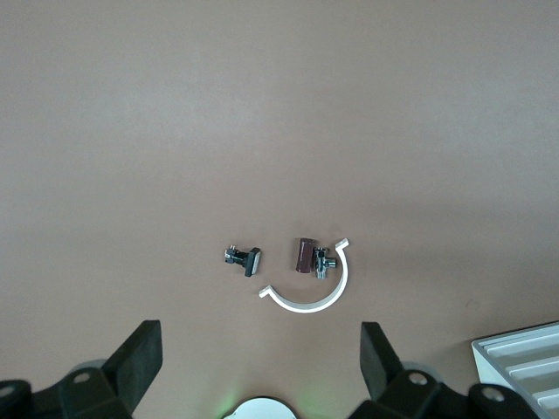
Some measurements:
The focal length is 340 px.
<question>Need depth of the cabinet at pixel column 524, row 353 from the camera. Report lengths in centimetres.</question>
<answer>That's 63.1cm.</answer>
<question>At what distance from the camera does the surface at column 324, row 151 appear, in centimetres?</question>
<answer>I'd say 61.4cm.</answer>
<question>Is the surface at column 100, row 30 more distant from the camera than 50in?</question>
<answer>Nope</answer>
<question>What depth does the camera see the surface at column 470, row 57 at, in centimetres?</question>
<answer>It's 57.1cm away.</answer>
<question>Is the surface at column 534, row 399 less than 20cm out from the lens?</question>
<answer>Nope</answer>
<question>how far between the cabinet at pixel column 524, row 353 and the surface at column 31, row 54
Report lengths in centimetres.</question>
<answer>Straight line: 106.6cm.</answer>
